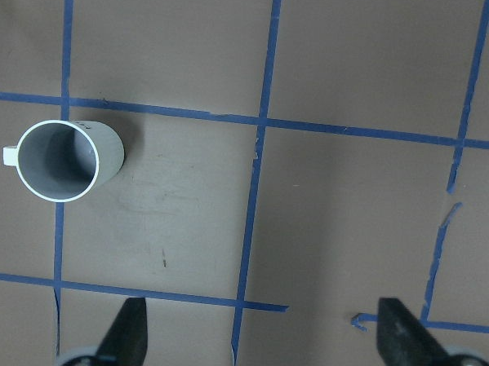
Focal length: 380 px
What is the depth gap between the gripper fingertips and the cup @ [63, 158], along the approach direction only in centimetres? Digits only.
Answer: 30.5
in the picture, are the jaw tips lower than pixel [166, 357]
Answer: no
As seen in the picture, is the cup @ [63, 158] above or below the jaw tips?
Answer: above
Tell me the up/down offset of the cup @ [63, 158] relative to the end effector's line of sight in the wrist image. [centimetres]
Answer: up 3.9
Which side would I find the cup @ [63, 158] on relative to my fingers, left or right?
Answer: left
